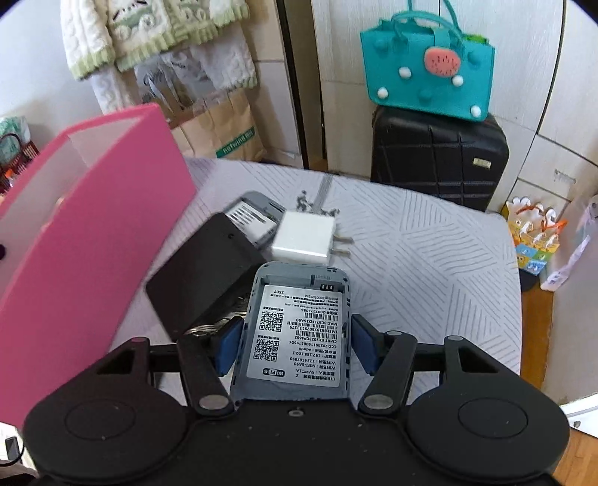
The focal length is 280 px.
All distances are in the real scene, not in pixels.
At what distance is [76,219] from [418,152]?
0.67m

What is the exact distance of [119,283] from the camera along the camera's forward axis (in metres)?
0.20

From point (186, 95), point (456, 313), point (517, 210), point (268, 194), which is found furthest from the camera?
point (186, 95)

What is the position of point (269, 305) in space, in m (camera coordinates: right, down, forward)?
(-0.014, 0.024, 0.143)

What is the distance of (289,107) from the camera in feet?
3.33

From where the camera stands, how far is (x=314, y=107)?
108.6 cm

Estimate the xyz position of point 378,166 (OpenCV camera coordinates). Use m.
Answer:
(0.216, -0.241, 0.677)

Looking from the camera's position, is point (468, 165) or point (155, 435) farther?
point (468, 165)

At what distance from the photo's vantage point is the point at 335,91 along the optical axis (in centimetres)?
76.8

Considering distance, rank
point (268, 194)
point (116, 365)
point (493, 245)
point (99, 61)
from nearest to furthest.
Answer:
point (116, 365) → point (493, 245) → point (268, 194) → point (99, 61)

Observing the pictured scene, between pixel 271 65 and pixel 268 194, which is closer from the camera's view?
pixel 268 194

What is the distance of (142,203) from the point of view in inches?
8.23

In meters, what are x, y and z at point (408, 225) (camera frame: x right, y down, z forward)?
(0.097, -0.028, 0.226)

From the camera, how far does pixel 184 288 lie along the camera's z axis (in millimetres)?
187

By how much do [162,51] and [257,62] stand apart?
43.5 centimetres

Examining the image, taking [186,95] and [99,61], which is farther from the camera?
[186,95]

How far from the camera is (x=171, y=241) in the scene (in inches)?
9.75

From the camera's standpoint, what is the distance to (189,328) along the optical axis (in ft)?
0.58

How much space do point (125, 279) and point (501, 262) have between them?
324mm

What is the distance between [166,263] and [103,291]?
6.0cm

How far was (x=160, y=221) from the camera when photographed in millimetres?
235

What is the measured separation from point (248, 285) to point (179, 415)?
13.5 cm

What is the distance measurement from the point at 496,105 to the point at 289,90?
75.2cm
